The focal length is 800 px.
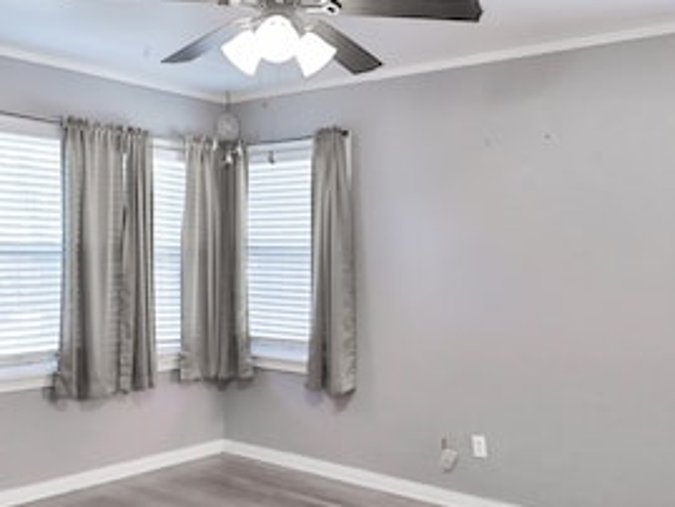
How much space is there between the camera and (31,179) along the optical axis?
4.74 m

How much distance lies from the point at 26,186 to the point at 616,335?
3.43 metres

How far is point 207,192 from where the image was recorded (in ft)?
18.6

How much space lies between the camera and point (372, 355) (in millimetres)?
5166

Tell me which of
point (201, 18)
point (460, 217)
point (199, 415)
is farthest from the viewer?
point (199, 415)

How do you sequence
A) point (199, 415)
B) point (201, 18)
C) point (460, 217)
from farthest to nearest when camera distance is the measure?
point (199, 415)
point (460, 217)
point (201, 18)

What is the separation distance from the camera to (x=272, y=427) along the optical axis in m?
5.69

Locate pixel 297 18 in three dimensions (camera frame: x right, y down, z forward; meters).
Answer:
(-0.15, -0.85, 2.88)

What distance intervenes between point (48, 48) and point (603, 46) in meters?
3.10

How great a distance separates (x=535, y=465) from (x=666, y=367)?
921 mm

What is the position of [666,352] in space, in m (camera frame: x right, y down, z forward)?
(1.64, 0.49, 4.05)

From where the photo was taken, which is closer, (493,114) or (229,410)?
(493,114)

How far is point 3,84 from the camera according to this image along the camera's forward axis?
4606 mm

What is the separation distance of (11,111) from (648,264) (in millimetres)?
3629

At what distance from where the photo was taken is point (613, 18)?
3.97 metres

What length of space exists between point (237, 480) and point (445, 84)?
2.86 m

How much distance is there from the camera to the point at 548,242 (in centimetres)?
443

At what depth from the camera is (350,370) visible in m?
5.21

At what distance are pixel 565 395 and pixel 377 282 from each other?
4.49 ft

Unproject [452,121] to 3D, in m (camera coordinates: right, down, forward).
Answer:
(0.69, -0.79, 4.80)

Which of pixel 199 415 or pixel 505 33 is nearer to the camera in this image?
pixel 505 33

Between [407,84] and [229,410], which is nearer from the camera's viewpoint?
[407,84]

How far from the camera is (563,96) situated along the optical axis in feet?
14.4
